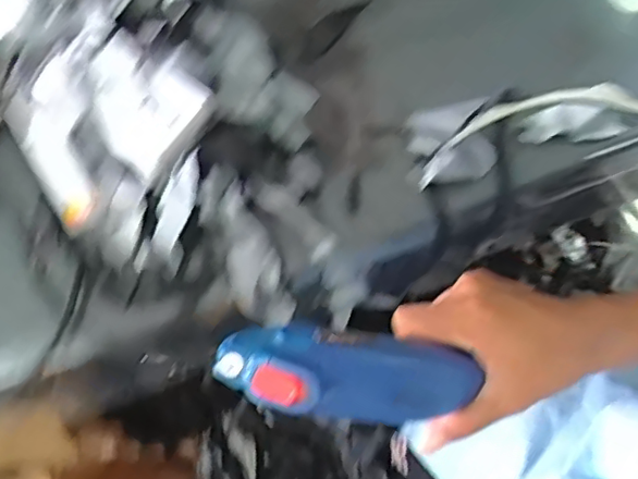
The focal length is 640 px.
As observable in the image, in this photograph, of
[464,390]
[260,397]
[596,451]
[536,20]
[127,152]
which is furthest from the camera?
[536,20]

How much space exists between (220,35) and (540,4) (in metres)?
0.750

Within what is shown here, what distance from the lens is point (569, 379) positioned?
1.124 feet

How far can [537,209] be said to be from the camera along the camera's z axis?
54.0cm

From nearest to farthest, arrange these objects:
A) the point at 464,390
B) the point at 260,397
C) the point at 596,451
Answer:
the point at 260,397, the point at 464,390, the point at 596,451

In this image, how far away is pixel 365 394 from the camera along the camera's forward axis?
307mm

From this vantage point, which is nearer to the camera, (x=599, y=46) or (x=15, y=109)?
(x=15, y=109)

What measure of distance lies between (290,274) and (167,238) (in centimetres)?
9.1

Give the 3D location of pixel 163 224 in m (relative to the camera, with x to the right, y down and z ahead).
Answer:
(-0.110, -0.010, 0.455)

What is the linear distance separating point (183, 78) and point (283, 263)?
0.512 feet

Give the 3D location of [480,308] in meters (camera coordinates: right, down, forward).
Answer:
(0.085, 0.036, 0.336)

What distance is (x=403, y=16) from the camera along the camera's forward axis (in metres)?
1.163

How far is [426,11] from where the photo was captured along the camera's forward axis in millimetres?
1137

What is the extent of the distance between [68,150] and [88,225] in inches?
2.31

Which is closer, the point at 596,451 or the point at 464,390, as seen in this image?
the point at 464,390

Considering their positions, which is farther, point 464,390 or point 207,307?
point 207,307

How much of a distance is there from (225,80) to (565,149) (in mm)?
269

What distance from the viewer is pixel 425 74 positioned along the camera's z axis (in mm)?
1300

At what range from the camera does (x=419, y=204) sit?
1.572 ft

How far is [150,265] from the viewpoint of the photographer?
1.483ft

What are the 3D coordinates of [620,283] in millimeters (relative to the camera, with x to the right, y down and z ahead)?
(551, 81, 1170)

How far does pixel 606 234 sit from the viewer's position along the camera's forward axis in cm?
113.1

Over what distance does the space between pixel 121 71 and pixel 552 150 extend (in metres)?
0.336
